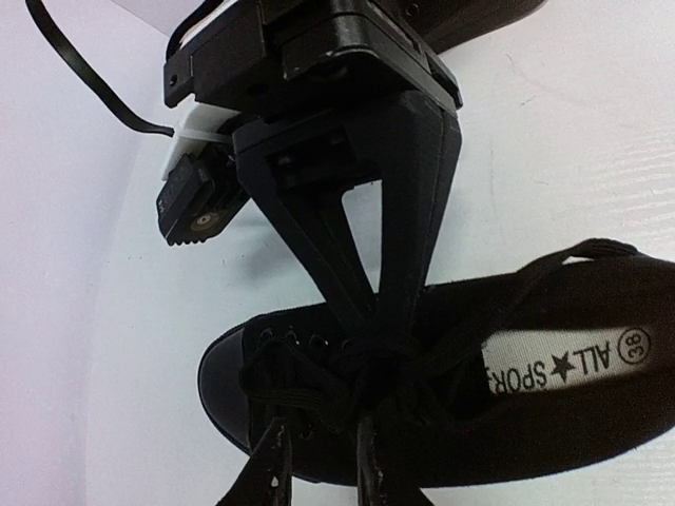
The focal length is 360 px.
[request] Depth check: is the labelled shoe at <571, 432> in front of pixel <499, 386> from the camera's point of view? (Y/N)
[reply] Y
[request] In the actual world, pixel <544, 250> is how far from the labelled shoe at <571, 432>? Give it in cm. Reply in plain English.
[reply] The straight-line distance between pixel <544, 250> and the labelled shoe at <571, 432> is 7.9 centimeters.
[request] Camera distance of pixel <359, 171>? Give it in cm. Reply in plain English.
[reply] Pixel <359, 171> has a depth from the camera of 10.5 centimeters.
